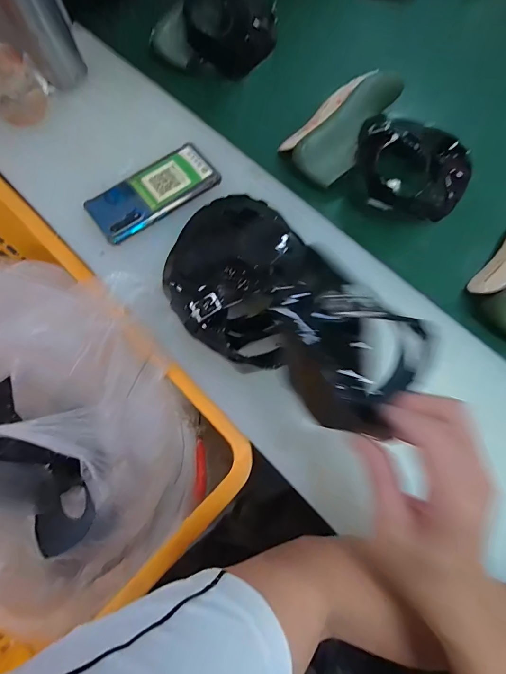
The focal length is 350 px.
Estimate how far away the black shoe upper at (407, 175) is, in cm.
44.5
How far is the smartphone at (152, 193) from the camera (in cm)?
42.3
